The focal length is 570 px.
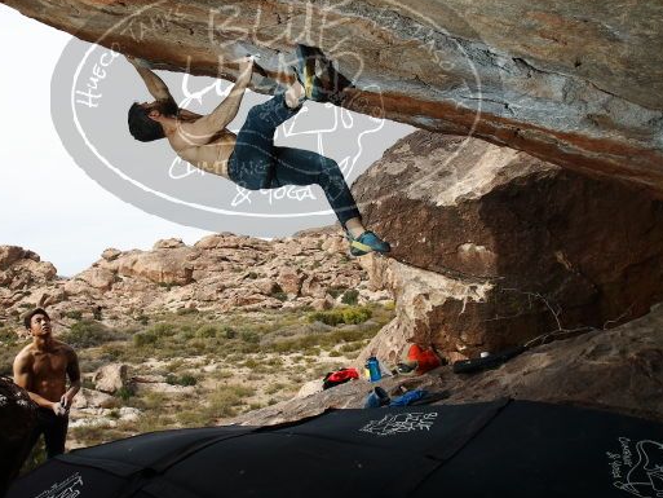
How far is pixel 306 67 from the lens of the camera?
4.59m

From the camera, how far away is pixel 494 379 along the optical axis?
20.5 feet

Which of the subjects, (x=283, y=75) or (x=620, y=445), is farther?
(x=283, y=75)

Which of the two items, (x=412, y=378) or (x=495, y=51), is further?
(x=412, y=378)

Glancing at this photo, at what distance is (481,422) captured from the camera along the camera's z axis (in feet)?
14.0

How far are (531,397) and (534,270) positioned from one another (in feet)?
10.6

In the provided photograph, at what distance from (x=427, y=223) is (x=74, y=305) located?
2922 centimetres

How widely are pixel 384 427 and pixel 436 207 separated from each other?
460 centimetres

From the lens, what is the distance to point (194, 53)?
5288 mm

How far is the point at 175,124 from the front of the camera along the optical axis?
4819mm

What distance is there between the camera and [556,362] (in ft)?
19.1

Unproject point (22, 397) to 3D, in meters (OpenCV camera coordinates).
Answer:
(-1.22, 0.59, 2.14)

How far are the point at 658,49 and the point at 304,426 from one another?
3.84m

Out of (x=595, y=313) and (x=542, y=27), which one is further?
(x=595, y=313)

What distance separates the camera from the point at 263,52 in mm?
4982

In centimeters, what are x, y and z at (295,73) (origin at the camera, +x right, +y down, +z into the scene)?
(-33, -156, 498)

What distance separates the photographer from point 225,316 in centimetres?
3046

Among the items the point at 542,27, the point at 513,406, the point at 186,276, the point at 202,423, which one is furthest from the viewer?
the point at 186,276

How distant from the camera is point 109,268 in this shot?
135 feet

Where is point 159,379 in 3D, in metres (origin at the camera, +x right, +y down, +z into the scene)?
(-4.98, 3.78, 16.07)

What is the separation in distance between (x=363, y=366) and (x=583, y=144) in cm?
733

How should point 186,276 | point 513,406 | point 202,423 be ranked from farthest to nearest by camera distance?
point 186,276 → point 202,423 → point 513,406

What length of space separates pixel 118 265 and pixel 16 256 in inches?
393
